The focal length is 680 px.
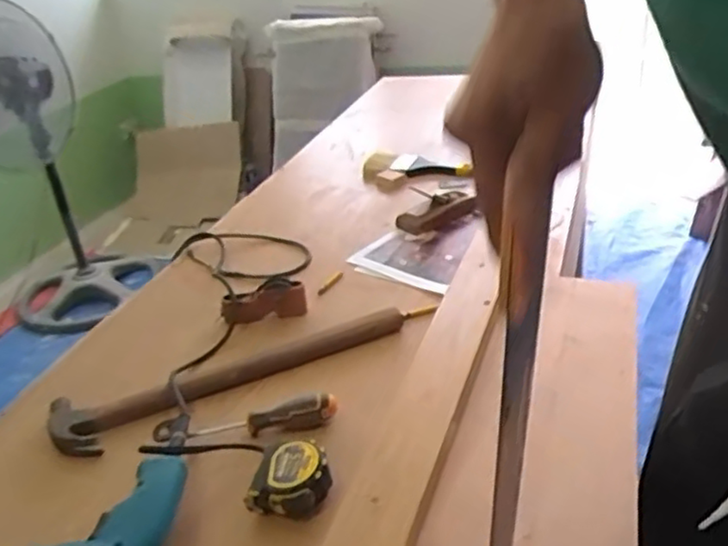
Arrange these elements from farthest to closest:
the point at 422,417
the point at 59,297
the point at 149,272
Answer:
the point at 149,272, the point at 59,297, the point at 422,417

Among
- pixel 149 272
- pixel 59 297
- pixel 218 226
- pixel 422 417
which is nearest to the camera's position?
pixel 422 417

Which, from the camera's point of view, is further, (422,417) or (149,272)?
(149,272)

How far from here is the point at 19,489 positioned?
0.698 meters

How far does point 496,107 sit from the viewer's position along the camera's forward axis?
0.375 m

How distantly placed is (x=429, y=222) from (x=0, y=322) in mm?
1604

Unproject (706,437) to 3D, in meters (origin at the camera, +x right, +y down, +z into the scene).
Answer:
(0.245, 0.118, 0.492)

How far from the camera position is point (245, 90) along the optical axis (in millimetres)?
2848

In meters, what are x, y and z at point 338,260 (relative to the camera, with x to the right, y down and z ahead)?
(-0.040, -0.020, 1.059)

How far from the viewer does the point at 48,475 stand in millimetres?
717

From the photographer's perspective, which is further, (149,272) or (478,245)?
(149,272)

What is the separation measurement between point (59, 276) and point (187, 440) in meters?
1.864

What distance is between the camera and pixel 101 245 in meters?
2.719

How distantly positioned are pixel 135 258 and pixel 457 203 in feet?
5.624

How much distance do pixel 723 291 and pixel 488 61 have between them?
29.9 centimetres

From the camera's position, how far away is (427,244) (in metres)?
1.085

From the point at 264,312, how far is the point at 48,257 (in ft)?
5.849

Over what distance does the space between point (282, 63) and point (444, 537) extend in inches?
87.61

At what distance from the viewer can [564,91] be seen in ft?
1.188

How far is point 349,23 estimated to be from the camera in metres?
2.591

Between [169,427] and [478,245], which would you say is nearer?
[169,427]

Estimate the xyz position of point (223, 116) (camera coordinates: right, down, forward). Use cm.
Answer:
(-58.4, -65.0, 281.7)

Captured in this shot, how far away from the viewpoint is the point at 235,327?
89.4 centimetres
